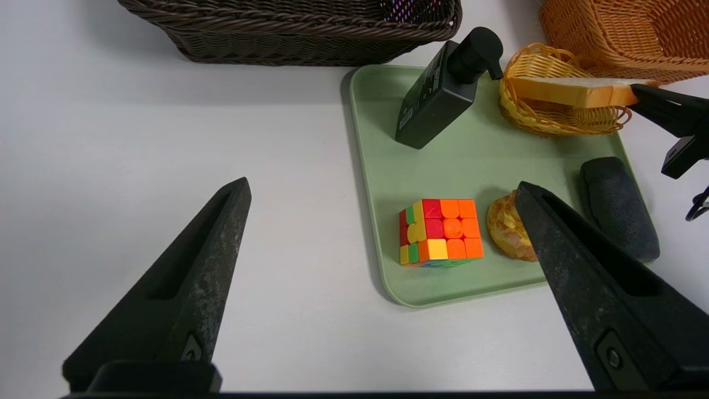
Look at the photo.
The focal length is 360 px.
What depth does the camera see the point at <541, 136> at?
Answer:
about 45.4 centimeters
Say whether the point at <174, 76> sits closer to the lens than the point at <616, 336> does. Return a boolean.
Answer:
false
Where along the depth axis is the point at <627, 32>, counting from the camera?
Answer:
about 56.9 centimeters
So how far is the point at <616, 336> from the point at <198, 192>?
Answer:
about 31.8 centimeters
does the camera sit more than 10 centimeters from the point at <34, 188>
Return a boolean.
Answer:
true
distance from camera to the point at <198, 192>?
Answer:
about 32.3 centimeters
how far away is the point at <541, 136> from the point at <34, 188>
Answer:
about 53.3 centimeters
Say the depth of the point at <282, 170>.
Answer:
about 35.2 centimeters
